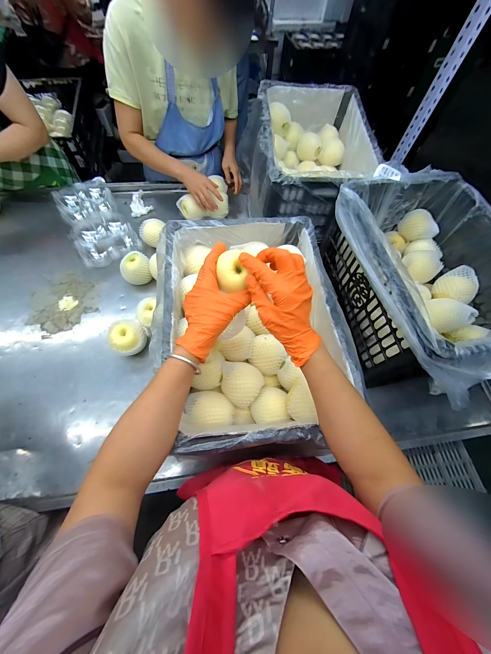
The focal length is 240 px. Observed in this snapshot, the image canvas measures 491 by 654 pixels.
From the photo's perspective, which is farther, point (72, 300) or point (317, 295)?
point (72, 300)

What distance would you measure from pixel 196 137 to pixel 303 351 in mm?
866

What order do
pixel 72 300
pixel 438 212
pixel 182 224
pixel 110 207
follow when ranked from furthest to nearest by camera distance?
1. pixel 110 207
2. pixel 72 300
3. pixel 438 212
4. pixel 182 224

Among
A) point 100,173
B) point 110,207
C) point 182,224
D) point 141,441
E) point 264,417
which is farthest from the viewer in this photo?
point 100,173

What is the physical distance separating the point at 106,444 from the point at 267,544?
0.23 meters

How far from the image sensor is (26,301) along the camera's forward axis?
754mm

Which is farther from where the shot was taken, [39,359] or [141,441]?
[39,359]

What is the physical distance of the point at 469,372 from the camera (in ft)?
1.39

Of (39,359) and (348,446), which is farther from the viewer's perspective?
(39,359)

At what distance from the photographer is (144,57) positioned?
64.3cm

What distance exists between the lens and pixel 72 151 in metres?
1.08

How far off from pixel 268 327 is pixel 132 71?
84.0cm

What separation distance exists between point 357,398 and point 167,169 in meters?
0.89

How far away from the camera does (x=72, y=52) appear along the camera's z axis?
4.858 feet

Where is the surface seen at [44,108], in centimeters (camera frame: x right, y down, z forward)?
(-104.6, -113.9, 123.8)

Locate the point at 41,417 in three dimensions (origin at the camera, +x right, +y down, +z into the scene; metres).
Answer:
(-0.519, 0.230, 0.604)

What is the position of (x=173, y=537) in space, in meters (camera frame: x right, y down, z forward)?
(-0.062, 0.183, 0.206)

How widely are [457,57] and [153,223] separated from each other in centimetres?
96.0

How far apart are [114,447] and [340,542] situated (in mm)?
271

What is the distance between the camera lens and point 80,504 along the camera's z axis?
0.27m

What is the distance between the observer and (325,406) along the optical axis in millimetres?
352

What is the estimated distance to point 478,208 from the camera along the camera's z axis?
22.64 inches

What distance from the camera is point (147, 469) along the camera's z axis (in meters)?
0.31
